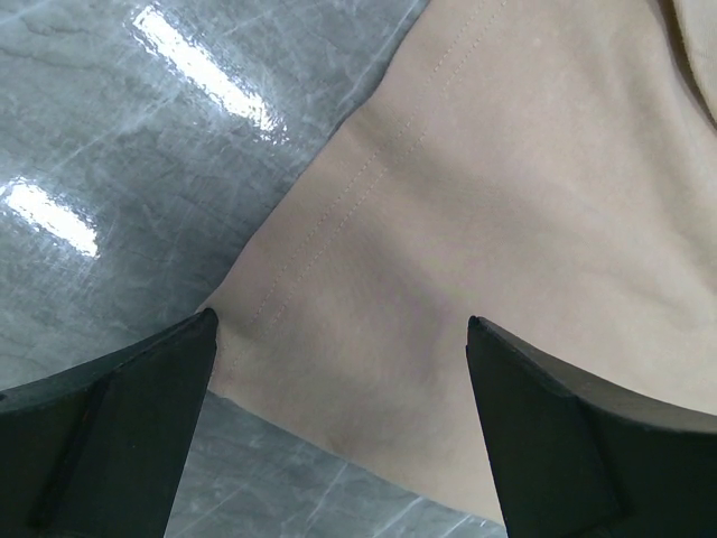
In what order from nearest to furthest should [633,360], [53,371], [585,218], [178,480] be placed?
[178,480]
[53,371]
[585,218]
[633,360]

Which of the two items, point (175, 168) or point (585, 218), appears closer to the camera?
point (175, 168)

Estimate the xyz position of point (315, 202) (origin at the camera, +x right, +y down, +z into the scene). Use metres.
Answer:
(-0.015, -0.024, 0.154)

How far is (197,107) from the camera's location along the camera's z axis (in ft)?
0.45

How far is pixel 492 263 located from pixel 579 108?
0.237 ft

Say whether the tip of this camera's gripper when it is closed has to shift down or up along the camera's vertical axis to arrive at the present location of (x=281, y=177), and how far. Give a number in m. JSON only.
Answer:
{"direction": "up", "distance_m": 0.050}

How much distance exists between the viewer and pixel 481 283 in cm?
18.4

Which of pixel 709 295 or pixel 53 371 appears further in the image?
pixel 709 295

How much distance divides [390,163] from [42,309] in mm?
125

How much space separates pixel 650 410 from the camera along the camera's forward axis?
71 millimetres

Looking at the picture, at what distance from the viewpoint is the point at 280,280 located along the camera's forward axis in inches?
6.22

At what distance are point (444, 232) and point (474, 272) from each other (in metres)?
0.02

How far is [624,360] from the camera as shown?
223 mm

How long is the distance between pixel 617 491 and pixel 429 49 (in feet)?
0.47

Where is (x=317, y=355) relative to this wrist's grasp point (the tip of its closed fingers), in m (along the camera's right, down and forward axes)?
(-0.009, 0.015, 0.021)

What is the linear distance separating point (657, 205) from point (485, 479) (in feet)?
0.51

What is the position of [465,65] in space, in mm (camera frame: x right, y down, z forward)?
(39, -75, 158)

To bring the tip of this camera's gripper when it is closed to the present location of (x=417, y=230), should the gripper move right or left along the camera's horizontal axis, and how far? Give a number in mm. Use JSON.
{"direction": "right", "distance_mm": 29}

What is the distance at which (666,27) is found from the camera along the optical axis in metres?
0.18

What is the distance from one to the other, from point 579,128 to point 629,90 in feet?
0.09

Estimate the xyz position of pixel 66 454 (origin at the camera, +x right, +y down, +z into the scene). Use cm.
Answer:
(-5.0, 3.1, 7.4)

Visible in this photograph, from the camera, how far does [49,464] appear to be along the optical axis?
0.07 metres

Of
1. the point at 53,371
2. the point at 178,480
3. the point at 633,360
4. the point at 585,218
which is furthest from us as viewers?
the point at 633,360

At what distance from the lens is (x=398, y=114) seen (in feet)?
0.51

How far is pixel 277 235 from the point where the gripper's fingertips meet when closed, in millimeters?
38

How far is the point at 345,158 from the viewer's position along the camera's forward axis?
0.15 m

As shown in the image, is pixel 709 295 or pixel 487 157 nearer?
pixel 487 157
